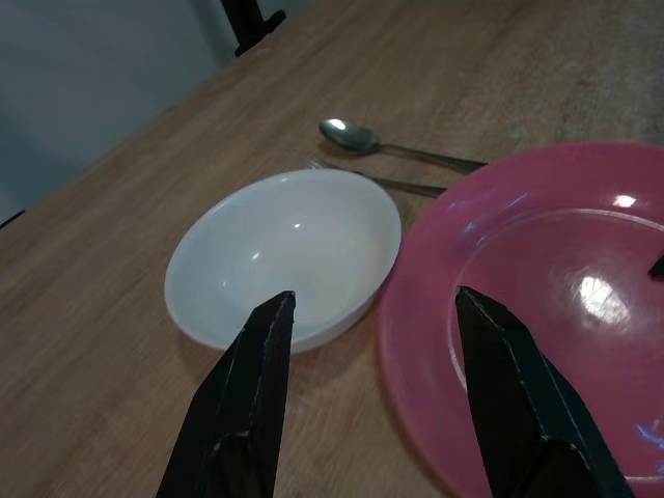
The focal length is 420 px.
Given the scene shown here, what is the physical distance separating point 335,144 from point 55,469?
1.073ft

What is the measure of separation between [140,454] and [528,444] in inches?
9.14

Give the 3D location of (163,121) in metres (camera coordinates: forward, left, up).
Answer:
(0.540, 0.220, 0.160)

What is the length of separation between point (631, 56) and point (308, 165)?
323 mm

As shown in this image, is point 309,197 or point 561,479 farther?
point 309,197

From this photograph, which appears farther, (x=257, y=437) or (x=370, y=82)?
(x=370, y=82)

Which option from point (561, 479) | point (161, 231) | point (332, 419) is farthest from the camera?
point (161, 231)

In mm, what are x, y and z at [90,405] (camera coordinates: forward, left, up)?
(265, 154, -101)

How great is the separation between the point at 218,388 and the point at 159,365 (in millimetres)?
229

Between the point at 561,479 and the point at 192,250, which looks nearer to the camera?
the point at 561,479

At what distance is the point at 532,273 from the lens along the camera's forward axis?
0.24m

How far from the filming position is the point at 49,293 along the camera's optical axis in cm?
35.6

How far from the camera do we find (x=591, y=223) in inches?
9.99

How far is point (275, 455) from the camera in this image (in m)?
0.08

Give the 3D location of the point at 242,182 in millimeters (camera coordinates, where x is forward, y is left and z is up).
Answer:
(406, 89, 62)

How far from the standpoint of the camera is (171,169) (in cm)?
45.3

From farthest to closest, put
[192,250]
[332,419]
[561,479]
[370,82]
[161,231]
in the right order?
[370,82] → [161,231] → [192,250] → [332,419] → [561,479]

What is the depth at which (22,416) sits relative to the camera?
0.892ft

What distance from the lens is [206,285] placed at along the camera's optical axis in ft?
0.93

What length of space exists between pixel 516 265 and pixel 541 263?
1.4 cm

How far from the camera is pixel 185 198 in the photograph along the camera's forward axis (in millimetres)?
409

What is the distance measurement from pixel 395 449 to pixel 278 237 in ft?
0.55

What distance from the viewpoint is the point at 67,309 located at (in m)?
0.34
